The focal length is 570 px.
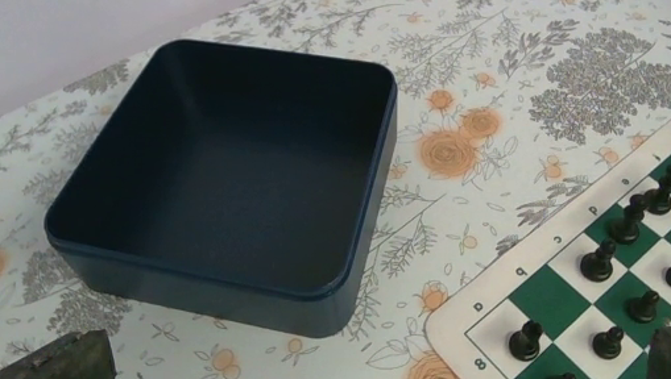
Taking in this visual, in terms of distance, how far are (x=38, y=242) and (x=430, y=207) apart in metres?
0.271

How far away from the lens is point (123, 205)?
0.397 meters

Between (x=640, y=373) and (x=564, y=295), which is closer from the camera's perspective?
(x=640, y=373)

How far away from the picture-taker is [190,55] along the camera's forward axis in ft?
1.432

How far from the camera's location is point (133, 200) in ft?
1.325

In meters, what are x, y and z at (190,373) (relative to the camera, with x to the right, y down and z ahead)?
(-0.084, 0.106, 0.342)

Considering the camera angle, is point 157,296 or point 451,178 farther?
point 451,178

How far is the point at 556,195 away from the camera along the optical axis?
0.395 metres

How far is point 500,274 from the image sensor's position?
0.362 meters

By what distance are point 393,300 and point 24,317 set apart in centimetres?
23.2

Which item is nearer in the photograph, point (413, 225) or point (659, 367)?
point (659, 367)

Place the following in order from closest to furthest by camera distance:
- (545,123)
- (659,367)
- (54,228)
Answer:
(659,367)
(54,228)
(545,123)

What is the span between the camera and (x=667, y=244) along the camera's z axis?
0.365 m

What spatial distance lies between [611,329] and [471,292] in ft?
0.270

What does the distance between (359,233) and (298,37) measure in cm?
25.8

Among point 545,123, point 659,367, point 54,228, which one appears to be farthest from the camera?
point 545,123

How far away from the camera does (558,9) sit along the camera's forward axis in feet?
1.693

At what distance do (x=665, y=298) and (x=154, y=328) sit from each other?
1.032ft

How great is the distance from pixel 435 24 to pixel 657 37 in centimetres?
19.8

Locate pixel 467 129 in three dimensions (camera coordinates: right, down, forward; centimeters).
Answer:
(10.3, -4.7, 43.7)

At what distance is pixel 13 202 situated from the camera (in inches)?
16.80

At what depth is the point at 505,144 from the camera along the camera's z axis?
0.426 metres

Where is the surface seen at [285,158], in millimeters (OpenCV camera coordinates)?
(-37, -24, 432)
